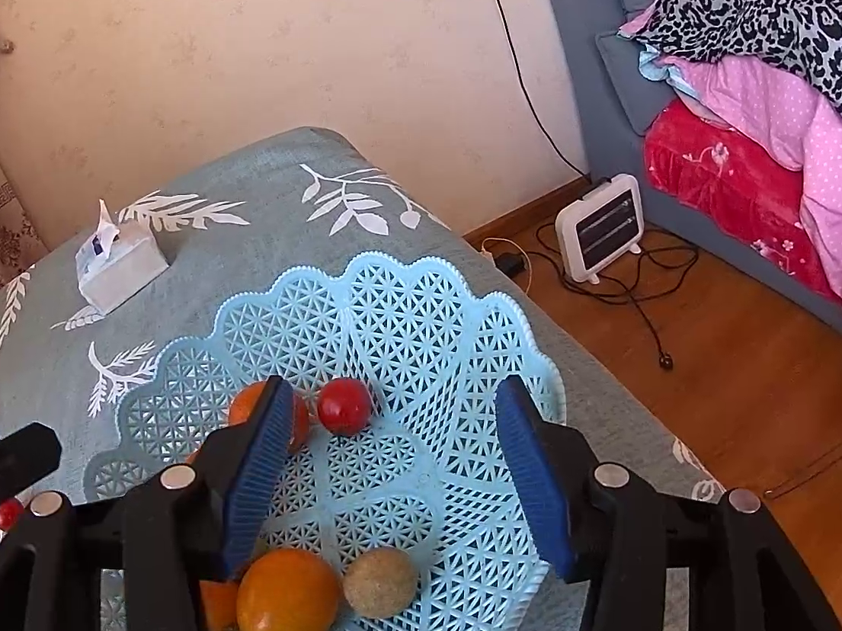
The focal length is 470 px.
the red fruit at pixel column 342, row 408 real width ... 2.5 centimetres
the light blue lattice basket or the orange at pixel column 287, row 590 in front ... The orange
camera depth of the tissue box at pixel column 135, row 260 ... 42.2 centimetres
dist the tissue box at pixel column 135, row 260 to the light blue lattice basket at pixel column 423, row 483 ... 37.5 centimetres
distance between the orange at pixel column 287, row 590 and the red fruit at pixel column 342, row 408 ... 8.8 centimetres
